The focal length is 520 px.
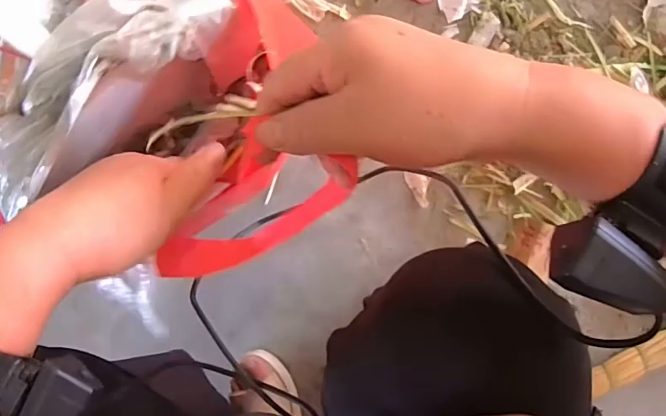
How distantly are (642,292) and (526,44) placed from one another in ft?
1.647

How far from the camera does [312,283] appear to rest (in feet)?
2.404

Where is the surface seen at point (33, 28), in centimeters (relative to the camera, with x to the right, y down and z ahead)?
(-18.2, -10.8, 26.1)

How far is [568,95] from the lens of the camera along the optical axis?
19.6 cm

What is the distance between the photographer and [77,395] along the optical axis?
222mm

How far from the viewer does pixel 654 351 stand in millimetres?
617

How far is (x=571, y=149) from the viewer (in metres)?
0.203

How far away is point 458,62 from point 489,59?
1.4 cm

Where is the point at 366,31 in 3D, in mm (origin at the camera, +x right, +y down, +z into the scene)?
(15, -78, 218)

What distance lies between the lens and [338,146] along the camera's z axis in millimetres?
228

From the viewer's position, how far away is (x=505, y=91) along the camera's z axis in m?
0.200

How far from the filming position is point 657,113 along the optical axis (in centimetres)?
19.5

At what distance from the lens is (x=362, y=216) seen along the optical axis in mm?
707

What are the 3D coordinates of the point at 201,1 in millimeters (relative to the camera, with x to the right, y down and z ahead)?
(-81, -126, 291)
